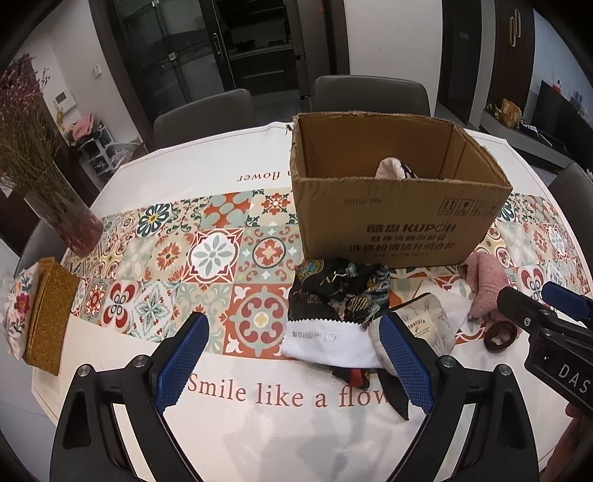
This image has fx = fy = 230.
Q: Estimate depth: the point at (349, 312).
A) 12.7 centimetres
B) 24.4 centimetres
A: B
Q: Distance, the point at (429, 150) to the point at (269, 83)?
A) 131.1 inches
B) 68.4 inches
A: A
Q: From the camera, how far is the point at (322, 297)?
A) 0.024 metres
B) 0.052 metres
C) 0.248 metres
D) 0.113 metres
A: C
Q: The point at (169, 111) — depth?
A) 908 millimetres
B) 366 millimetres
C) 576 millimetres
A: C
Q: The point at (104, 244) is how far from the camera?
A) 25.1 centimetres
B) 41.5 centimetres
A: B
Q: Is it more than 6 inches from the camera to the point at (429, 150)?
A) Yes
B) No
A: A
